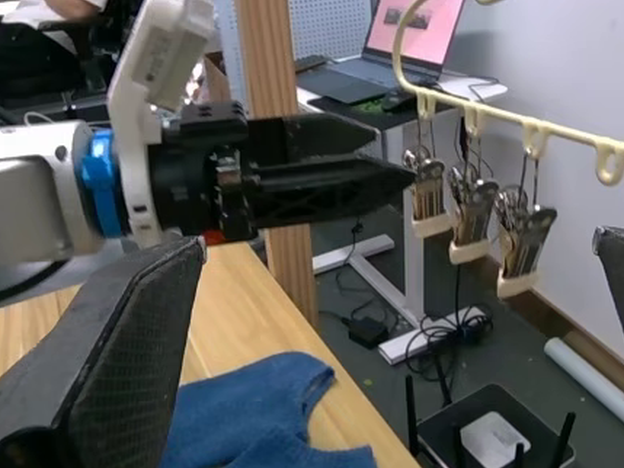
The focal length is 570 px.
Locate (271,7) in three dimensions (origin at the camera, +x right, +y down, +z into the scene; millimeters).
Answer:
(-38, -207, 507)

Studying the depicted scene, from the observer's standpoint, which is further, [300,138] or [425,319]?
[425,319]

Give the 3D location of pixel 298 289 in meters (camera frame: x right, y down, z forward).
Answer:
(-0.014, 0.060, 0.630)

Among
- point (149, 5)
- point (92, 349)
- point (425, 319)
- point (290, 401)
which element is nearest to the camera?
point (92, 349)

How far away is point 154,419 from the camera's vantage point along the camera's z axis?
0.083m

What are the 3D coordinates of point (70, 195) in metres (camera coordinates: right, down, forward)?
(-0.098, -0.016, 0.237)

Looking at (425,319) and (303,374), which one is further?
(425,319)

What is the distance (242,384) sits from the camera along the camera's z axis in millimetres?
475

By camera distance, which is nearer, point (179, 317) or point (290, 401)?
point (179, 317)

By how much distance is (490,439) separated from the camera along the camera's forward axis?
3.743 ft

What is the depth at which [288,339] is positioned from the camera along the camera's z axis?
537mm

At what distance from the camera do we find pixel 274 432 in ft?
1.379

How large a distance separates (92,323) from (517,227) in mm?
212

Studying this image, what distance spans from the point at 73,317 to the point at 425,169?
0.209 meters

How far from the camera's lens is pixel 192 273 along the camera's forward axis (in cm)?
10.3

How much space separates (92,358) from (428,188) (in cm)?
21.8

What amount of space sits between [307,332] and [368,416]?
0.124m

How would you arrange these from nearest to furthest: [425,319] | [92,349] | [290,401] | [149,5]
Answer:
[92,349] → [149,5] → [290,401] → [425,319]

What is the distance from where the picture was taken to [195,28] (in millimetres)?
205

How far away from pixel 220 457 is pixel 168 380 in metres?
0.363

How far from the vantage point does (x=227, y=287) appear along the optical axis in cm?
61.5

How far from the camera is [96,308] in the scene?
0.249ft
